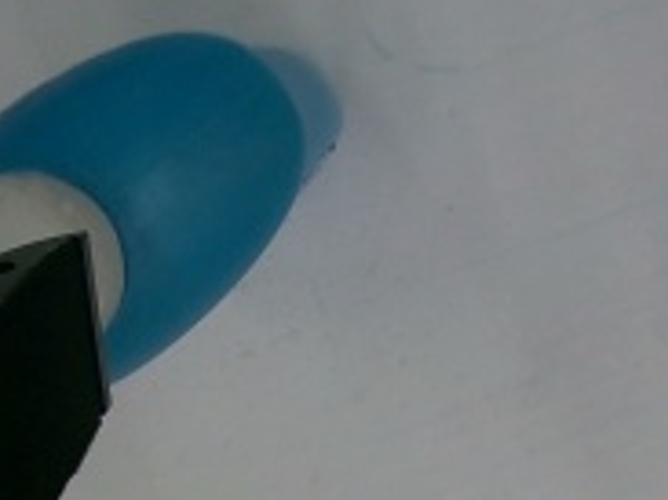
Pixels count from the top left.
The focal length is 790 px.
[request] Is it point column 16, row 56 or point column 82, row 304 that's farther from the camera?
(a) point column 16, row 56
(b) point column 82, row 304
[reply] (a) point column 16, row 56
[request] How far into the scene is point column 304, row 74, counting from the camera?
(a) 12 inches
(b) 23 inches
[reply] (a) 12 inches
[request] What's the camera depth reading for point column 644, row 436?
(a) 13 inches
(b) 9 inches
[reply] (a) 13 inches
